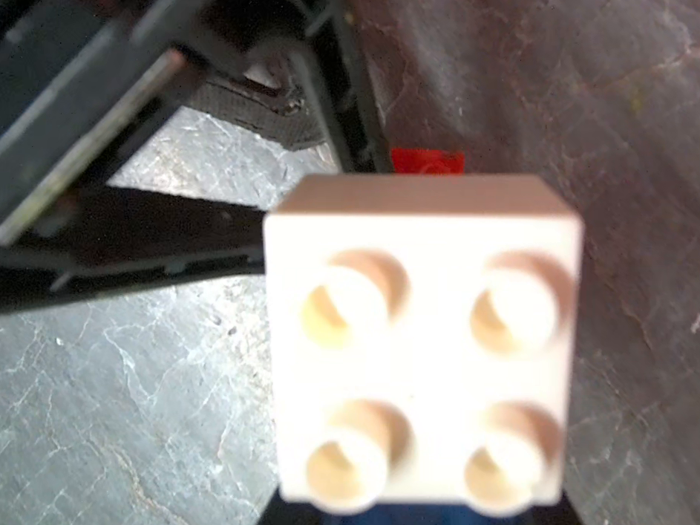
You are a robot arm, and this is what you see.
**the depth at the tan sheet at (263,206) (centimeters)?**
No tan sheet in view, so I can't say.

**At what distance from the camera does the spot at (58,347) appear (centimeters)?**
18.1 centimeters

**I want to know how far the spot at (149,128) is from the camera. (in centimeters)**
6.3 centimeters

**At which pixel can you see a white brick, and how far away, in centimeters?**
(423,345), 6.1 centimeters

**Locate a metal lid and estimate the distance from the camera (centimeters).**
I don't see any metal lid in this image.

